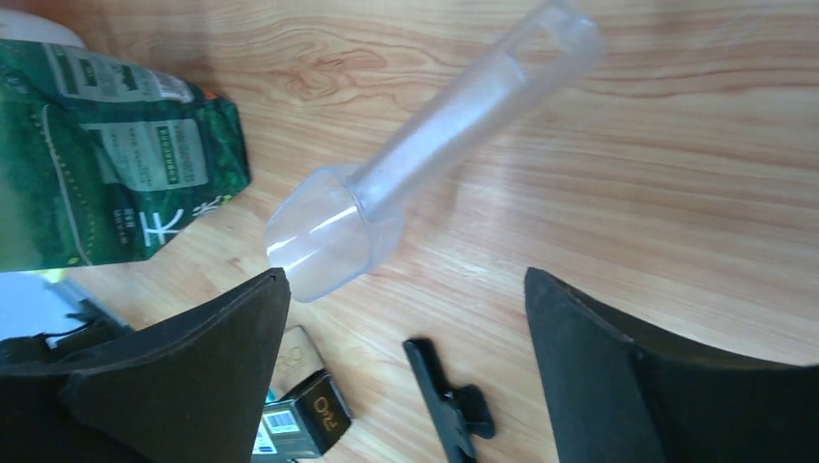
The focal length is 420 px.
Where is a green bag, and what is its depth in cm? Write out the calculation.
Pixel: (124, 159)
Edge pixels: (124, 62), (124, 260)
Size in the image = 260 - 62 = 198 px
Actual size ≈ 13.6 cm
Depth = focal length · actual size / size in the image = 420 · 13.6 / 198 = 28.8 cm
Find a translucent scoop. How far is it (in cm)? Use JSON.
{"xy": [333, 231], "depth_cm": 19.7}
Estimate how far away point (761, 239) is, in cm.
14.9
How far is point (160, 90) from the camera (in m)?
0.279
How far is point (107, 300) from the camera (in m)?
0.620
